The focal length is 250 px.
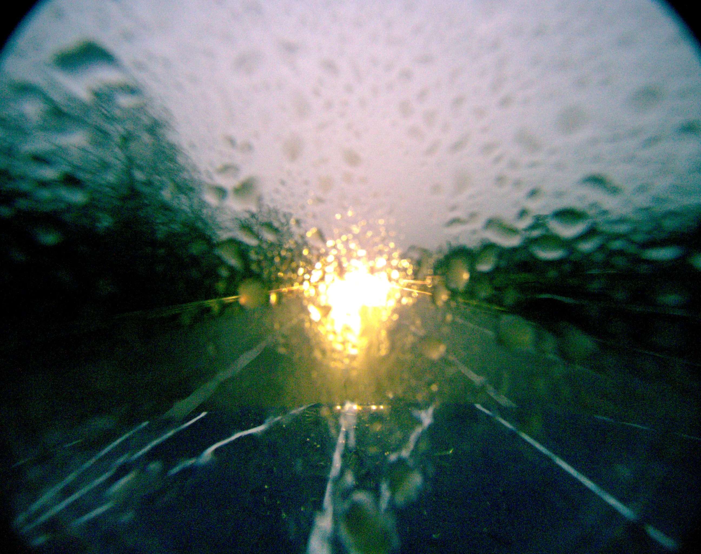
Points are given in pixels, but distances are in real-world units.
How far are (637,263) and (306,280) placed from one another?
2519 inches

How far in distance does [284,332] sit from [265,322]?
2267 mm

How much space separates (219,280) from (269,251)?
44718mm

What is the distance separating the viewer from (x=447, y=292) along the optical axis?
17777 mm

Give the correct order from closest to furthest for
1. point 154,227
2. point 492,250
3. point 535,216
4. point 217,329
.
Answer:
1. point 217,329
2. point 154,227
3. point 492,250
4. point 535,216

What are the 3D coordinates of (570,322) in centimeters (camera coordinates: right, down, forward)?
(631, 124, 711)

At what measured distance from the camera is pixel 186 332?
8382 mm

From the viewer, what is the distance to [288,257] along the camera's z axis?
7625 centimetres

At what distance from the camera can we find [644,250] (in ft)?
146

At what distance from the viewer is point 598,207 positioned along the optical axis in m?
62.2

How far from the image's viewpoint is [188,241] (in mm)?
33710

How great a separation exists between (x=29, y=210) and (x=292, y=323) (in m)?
35.8

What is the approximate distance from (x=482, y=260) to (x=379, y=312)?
76.7 metres

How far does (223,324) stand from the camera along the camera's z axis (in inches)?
375

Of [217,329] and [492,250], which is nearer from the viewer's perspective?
[217,329]

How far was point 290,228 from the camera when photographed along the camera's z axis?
71.7 m

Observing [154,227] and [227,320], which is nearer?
[227,320]

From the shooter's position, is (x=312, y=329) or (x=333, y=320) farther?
(x=333, y=320)

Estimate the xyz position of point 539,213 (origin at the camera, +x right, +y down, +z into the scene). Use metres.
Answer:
(59.02, -20.74, 77.40)

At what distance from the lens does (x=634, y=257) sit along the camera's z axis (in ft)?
151

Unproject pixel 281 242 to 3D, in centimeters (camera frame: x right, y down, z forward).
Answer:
(-1862, -975, 6485)

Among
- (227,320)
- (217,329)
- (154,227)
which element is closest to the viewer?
(217,329)

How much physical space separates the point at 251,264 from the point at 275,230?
30.8ft
